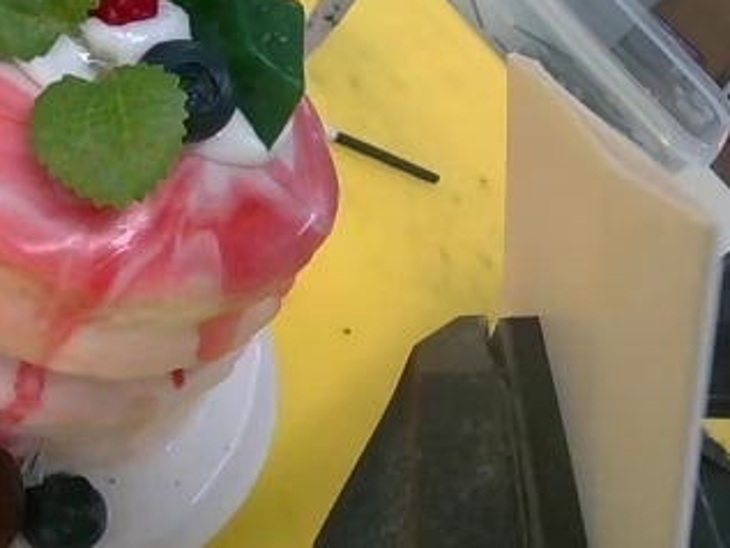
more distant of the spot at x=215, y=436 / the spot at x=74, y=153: The spot at x=215, y=436
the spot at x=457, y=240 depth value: 0.319 m
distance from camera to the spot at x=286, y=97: 0.144 m
